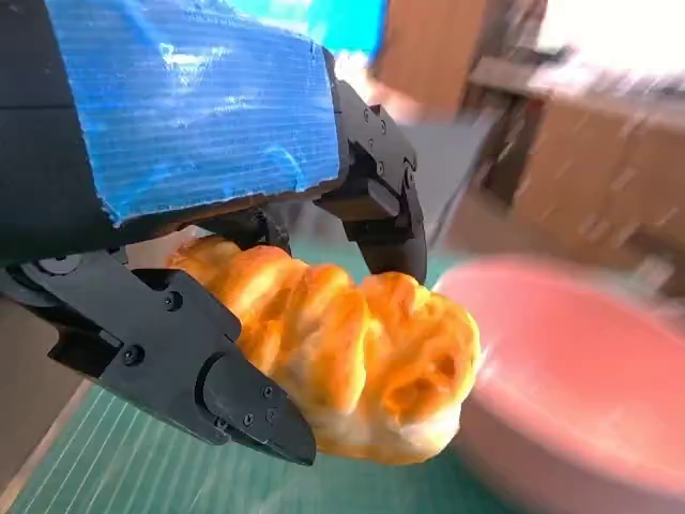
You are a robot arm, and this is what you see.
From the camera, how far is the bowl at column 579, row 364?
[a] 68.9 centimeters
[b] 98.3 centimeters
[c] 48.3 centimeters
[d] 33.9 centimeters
[d] 33.9 centimeters

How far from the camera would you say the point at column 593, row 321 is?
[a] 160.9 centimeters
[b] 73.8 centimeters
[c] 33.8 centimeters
[c] 33.8 centimeters

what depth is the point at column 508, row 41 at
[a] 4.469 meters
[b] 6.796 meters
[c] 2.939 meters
[c] 2.939 meters

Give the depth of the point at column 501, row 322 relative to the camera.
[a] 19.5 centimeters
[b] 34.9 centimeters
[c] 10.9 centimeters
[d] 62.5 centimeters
[b] 34.9 centimeters

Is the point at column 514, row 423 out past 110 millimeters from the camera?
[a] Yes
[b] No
[a] Yes

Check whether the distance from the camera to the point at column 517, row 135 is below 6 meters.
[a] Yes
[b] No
[a] Yes

